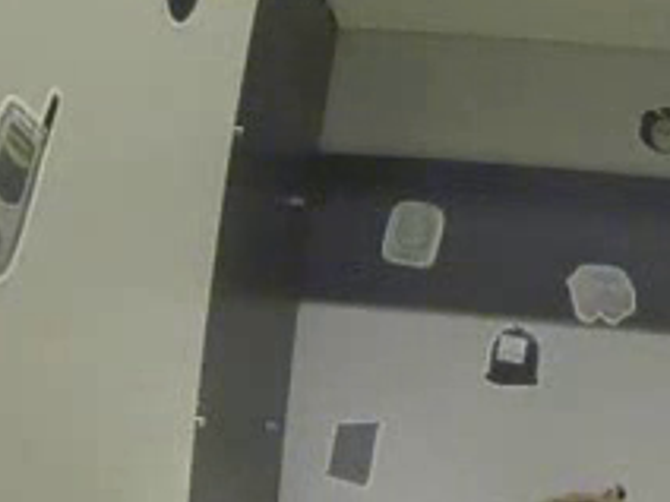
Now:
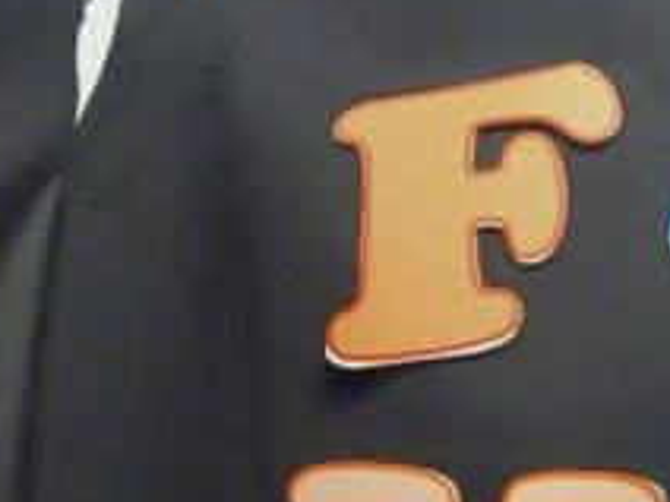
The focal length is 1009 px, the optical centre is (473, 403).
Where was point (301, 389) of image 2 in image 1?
out of view
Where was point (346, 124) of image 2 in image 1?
out of view
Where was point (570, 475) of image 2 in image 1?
hidden
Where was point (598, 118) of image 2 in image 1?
out of view
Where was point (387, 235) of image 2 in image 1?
out of view
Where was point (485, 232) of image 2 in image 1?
out of view
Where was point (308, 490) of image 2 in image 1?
out of view
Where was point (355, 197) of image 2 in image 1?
out of view
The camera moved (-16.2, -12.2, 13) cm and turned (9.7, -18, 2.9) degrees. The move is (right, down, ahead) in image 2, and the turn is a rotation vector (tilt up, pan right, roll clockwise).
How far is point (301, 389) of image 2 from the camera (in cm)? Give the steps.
In image 1: out of view, so can't triangulate
Depth ≈ 93.1 cm
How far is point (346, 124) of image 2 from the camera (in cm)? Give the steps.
In image 1: out of view, so can't triangulate
Depth ≈ 99.6 cm
